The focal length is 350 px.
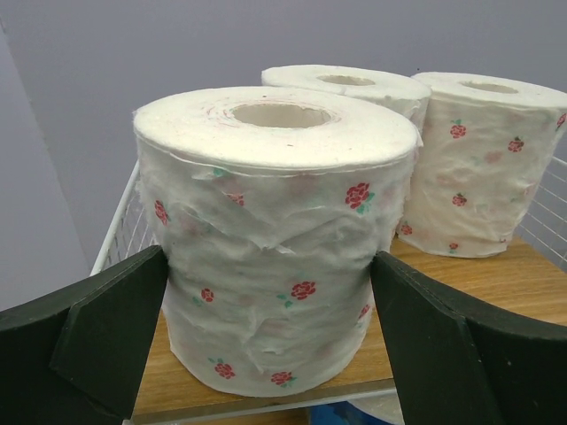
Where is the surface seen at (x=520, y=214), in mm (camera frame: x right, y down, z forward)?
(167, -1, 245)

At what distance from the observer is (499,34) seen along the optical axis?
48.4 cm

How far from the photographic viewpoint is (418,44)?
1.602 feet

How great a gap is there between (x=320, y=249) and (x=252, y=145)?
4.1cm

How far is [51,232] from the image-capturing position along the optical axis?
57.5 centimetres

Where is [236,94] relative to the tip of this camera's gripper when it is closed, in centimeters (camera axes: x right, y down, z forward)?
(-1.6, -7.4, 0.8)

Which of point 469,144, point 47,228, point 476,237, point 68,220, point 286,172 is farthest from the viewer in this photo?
point 68,220

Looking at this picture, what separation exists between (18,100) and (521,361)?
0.635 meters

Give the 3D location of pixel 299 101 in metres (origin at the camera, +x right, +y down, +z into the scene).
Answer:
(0.006, -0.052, 0.156)

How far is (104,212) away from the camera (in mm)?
621

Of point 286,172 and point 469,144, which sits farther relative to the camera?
point 469,144

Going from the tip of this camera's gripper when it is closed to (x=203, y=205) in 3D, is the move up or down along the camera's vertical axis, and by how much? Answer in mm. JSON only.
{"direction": "up", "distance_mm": 22}

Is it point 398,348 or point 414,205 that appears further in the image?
point 414,205

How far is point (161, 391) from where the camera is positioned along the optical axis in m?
0.157

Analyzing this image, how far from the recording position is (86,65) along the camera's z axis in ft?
1.597

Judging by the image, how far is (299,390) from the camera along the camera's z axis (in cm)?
15.5

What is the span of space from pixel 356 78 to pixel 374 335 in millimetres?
162

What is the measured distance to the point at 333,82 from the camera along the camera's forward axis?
23.0 cm

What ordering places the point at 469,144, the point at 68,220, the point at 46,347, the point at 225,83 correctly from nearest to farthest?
the point at 46,347
the point at 469,144
the point at 225,83
the point at 68,220

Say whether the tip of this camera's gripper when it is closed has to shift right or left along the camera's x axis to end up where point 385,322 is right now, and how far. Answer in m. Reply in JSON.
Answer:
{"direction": "right", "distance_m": 0.042}

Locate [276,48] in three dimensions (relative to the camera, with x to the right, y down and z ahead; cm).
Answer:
(-1.3, -23.7, 48.5)

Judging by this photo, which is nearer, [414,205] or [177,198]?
[177,198]

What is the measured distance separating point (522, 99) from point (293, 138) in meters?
0.173

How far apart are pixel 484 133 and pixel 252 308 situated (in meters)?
0.177

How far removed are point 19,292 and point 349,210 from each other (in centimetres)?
58.2

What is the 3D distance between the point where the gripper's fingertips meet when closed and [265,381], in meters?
0.053

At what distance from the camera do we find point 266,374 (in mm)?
147
